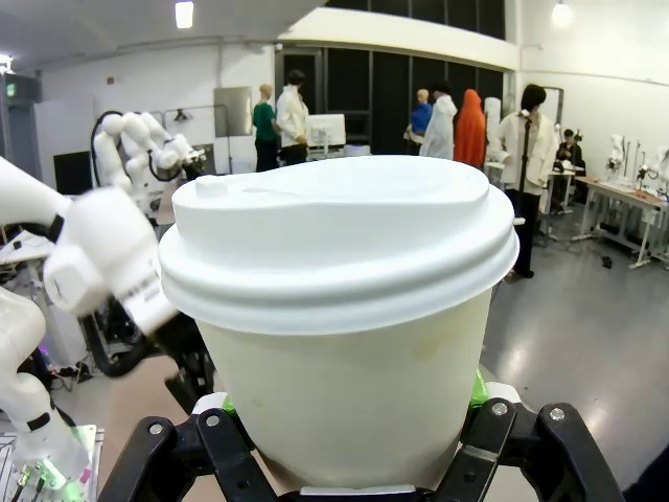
direct distance the surface at <190, 39>–the surface at <71, 88>: 2.17 meters
closer to camera (the surface at <71, 88> vs the surface at <560, 279>): the surface at <560, 279>
farther target (the surface at <190, 39>, the surface at <621, 149>): the surface at <190, 39>
the surface at <491, 343> observed depth: 2.37 meters
